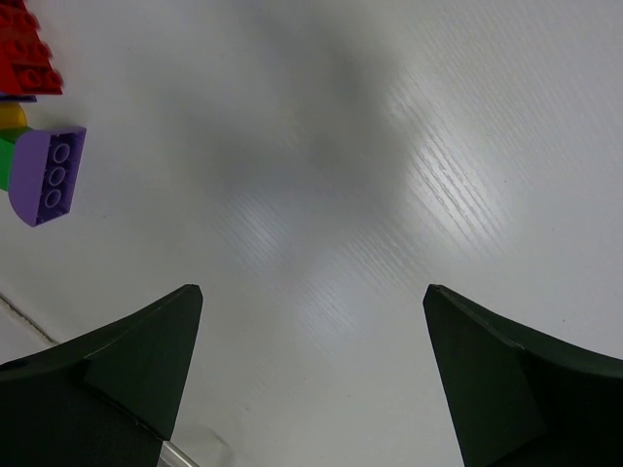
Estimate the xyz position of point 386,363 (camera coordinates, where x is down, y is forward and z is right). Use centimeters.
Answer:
(9.2, 28.2, 5.0)

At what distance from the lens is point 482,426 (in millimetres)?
100

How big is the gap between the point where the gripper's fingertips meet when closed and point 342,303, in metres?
0.123

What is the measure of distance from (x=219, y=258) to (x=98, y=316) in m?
0.115

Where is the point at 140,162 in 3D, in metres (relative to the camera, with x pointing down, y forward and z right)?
(-0.049, 0.248, -0.116)

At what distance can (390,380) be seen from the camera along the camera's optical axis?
0.287 metres

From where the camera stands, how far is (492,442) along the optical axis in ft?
0.309

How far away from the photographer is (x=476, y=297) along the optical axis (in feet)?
0.840

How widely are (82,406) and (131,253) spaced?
21.7 cm

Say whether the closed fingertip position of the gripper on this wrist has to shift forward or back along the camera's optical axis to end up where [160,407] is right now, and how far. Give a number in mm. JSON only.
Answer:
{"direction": "back", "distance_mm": 39}

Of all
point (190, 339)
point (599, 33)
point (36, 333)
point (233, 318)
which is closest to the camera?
point (190, 339)

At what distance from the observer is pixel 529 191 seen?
228mm

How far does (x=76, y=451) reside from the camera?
0.237 feet

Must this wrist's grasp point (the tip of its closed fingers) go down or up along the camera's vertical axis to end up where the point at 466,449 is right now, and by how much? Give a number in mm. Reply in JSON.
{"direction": "down", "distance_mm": 40}

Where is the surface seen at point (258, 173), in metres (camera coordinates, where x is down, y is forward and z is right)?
(-0.041, 0.242, -0.038)

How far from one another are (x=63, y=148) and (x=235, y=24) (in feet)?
0.427

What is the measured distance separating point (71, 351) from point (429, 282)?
21.5 cm

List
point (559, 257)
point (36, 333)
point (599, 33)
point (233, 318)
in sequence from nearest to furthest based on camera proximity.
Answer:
point (599, 33) < point (559, 257) < point (233, 318) < point (36, 333)

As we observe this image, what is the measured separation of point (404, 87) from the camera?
216 mm

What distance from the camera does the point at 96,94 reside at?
23.5cm

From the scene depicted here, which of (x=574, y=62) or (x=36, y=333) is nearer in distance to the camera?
(x=574, y=62)

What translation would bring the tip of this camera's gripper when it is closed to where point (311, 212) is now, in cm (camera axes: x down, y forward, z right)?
(-3.8, 9.8, -0.2)

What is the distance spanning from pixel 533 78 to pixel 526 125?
25 mm

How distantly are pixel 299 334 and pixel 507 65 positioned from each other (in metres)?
0.215

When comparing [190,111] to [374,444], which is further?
[374,444]

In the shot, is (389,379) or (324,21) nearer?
(324,21)

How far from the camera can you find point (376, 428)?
30.4cm
